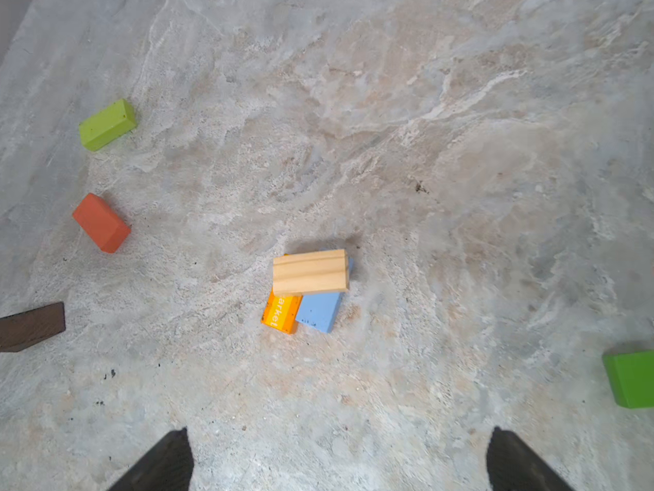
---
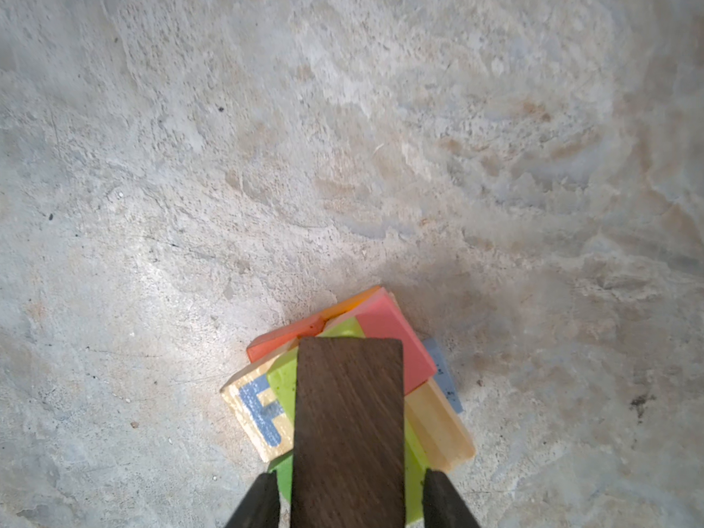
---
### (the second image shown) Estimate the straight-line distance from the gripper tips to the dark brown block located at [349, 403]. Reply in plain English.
About 0.8 in.

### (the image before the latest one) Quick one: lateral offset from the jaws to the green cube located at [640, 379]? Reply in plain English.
Probably 7.7 in right.

